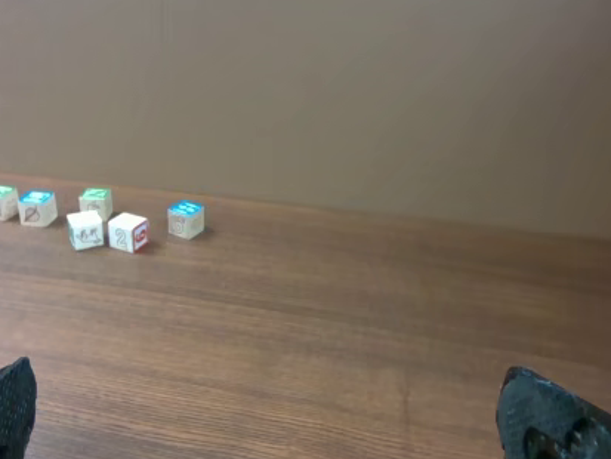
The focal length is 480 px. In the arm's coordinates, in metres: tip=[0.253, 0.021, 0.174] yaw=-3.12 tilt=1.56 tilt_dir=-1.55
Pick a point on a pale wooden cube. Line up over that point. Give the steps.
Pale wooden cube: pixel (129, 227)
Going straight down, the gripper lands: below the picture
Error right in the picture ≈ -0.135 m
Error up in the picture ≈ 0.371 m
Picture right, in the arm's axes = (cos(yaw), sin(yaw)) = (cos(-3.12), sin(-3.12)) = (-1.000, -0.022)
Picture up, in the arm's axes = (-sin(yaw), cos(yaw)) = (0.022, -1.000)
Move = error right · picture right + error up · picture up = -0.135 · (-1.000, -0.022) + 0.371 · (0.022, -1.000) = (0.143, -0.368) m
New position = tip + move = (0.253, 0.021) + (0.143, -0.368) = (0.396, -0.347) m
Length of the move = √(0.143² + (-0.368)²) = 0.395 m
Lined up to begin with (within 0.02 m)? 0.395 ≥ 0.02, so no
